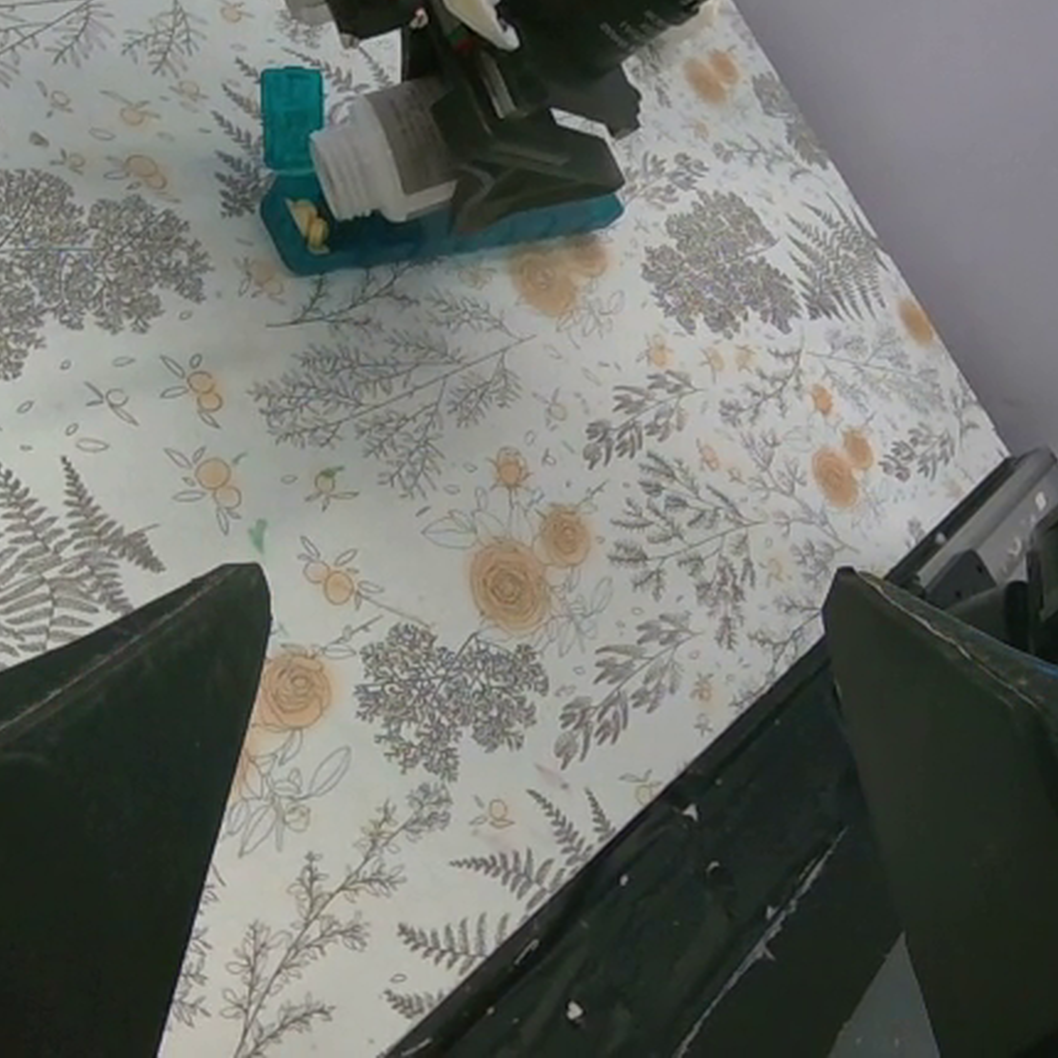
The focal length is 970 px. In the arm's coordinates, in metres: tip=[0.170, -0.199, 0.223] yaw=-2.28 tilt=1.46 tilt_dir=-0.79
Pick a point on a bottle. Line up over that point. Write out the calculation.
Bottle: at (382, 161)
Spot straight below the gripper: (145, 821)
Gap right in the image ≈ 0.013 m
Gap up in the image ≈ 0.231 m
Image right, in the arm's axes = (cos(yaw), sin(yaw)) = (cos(-2.28), sin(-2.28)) = (-0.651, -0.759)
Image up, in the arm's axes = (-sin(yaw), cos(yaw)) = (0.759, -0.651)
Move = gap right × image right + gap up × image up = 0.013 × (-0.651, -0.759) + 0.231 × (0.759, -0.651) = (0.167, -0.160) m
Goal = tip + move = (0.170, -0.199) + (0.167, -0.160) = (0.337, -0.359) m
Length of the move = √(0.167² + (-0.160)²) = 0.231 m
Already lined up (within 0.02 m)? 0.231 ≥ 0.02, so no
